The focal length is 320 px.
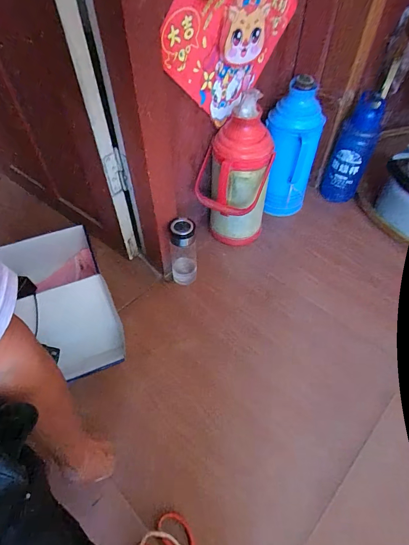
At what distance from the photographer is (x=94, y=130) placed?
2.076 feet

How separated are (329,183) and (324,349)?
0.56 metres

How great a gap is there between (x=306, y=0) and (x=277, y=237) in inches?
23.82

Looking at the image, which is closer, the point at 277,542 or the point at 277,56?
the point at 277,542

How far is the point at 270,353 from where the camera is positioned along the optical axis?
77.1 centimetres

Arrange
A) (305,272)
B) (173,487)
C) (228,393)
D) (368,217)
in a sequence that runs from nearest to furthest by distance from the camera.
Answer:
(173,487) → (228,393) → (305,272) → (368,217)

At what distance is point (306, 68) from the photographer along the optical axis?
0.93 m

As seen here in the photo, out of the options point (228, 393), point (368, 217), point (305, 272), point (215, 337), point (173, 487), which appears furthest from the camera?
point (368, 217)

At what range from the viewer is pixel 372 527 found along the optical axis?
576mm

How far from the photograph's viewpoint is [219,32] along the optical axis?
0.66 metres

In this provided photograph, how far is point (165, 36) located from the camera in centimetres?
56.6

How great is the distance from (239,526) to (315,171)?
97.6 centimetres

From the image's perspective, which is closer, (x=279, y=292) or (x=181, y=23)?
(x=181, y=23)

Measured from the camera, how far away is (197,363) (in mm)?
758

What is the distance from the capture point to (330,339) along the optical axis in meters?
0.78

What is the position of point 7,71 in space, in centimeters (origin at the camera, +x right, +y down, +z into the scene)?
(-38.4, -39.3, 63.2)

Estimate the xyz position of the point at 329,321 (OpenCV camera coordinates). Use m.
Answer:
(0.316, 0.124, 0.821)

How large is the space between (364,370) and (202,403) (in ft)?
1.20

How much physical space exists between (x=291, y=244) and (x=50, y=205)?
2.479 ft

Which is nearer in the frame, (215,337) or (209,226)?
(215,337)

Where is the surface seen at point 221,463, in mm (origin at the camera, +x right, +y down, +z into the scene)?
(34, 386, 654)

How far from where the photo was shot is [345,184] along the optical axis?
1.02 meters

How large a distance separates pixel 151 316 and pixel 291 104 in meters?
0.65
